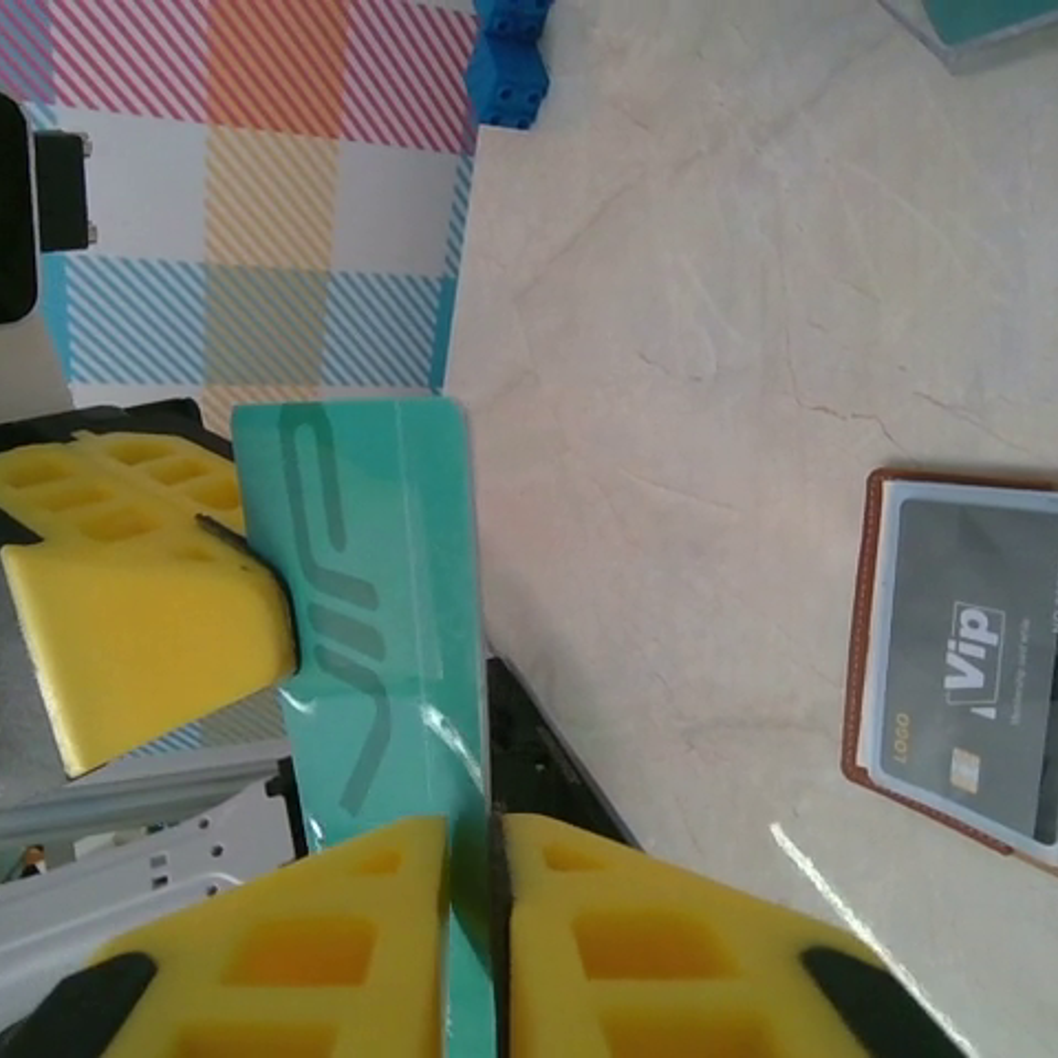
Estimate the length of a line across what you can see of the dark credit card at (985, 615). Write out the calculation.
Physical size ≈ 8.5 cm
Edges: (965, 808), (997, 507)
Size in pixels = √((997 − 965)² + (808 − 507)²) = 303 px
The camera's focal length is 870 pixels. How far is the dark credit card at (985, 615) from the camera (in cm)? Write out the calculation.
Distance = focal length × physical size ÷ size in pixels = 870 × 8.5 ÷ 303 = 24.4 cm
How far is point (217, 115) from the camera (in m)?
0.547
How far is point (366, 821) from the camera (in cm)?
11.8
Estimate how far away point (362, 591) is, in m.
0.105
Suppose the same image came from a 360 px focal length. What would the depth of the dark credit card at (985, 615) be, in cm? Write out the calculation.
Distance = focal length × physical size ÷ size in pixels = 360 × 8.5 ÷ 303 = 10.1 cm
